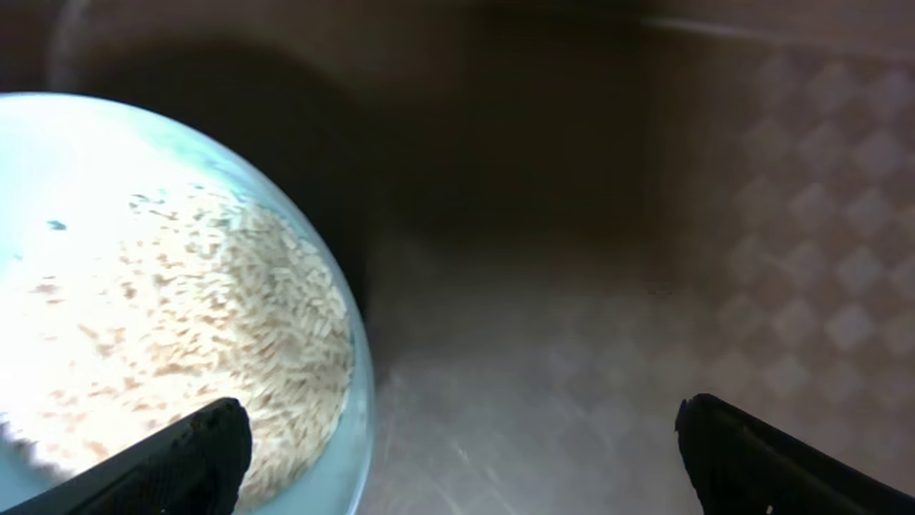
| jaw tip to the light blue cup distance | 109 millimetres |
